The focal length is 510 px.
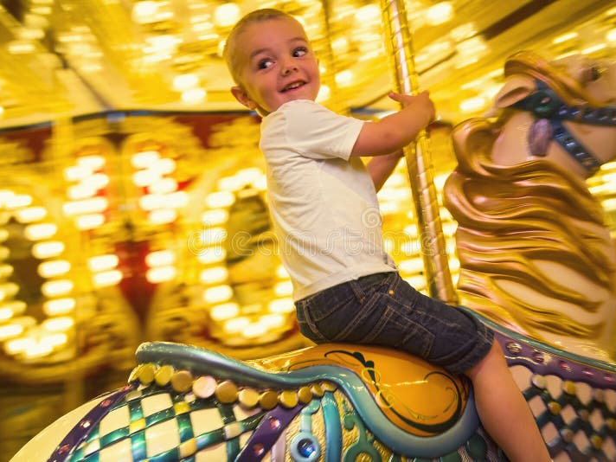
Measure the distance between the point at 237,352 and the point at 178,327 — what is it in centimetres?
35

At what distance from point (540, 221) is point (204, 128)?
2063 mm

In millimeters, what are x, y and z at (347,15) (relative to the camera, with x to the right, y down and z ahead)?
(171, -937, 2192)

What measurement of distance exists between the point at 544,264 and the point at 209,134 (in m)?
2.08

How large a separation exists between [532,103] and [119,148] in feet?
6.77

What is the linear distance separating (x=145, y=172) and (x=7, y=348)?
102cm

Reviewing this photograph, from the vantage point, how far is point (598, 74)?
3.57ft

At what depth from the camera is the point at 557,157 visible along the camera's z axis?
3.53ft

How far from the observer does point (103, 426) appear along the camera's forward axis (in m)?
0.77

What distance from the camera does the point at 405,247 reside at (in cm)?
281

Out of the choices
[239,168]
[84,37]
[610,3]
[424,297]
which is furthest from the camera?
[239,168]

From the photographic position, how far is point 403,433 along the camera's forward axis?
2.76 feet

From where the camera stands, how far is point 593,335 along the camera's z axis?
1.04 meters

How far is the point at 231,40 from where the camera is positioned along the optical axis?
109 cm

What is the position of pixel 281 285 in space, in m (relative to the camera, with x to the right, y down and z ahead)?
(-0.14, 0.30, 2.75)

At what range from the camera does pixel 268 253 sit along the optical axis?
9.05 ft

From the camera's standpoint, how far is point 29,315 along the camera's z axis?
2345 millimetres

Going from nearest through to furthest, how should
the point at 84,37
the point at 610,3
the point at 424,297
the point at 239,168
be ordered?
the point at 424,297, the point at 610,3, the point at 84,37, the point at 239,168

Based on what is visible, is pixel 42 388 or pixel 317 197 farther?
pixel 42 388

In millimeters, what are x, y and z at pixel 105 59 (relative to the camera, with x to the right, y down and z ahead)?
(-930, -788, 2338)

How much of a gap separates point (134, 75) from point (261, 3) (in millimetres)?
748

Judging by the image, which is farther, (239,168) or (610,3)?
(239,168)

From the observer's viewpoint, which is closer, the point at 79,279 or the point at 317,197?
the point at 317,197
